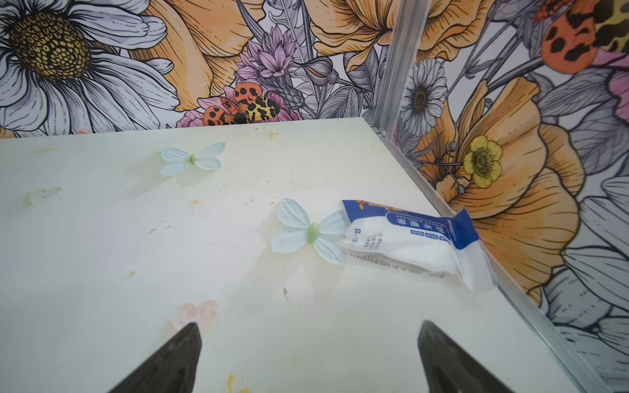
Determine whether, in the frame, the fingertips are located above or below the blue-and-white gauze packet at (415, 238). below
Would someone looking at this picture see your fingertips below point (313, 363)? no
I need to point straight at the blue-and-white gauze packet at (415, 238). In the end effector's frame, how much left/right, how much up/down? 9.8 centimetres to the right, then 2.9 centimetres down
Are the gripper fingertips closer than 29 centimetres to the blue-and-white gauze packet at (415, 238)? yes
